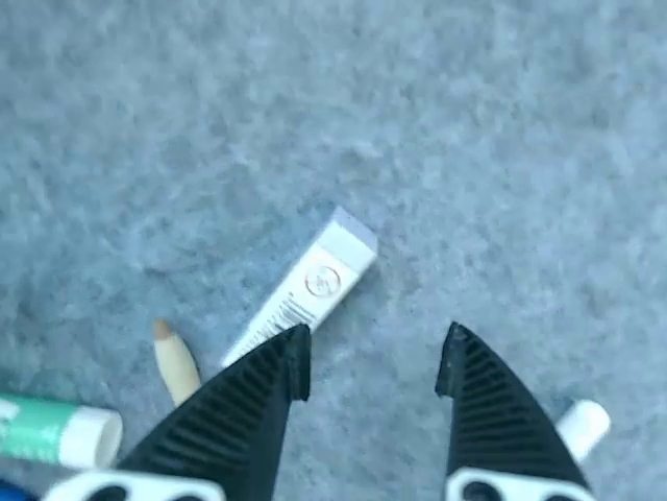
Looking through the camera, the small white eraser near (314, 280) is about 13.2 centimetres away.
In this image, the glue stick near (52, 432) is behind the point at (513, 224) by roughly 2.2 centimetres.
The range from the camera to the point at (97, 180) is 14.2 centimetres.
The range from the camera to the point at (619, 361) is 14.8 centimetres.
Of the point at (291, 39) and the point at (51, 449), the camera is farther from the point at (51, 449).
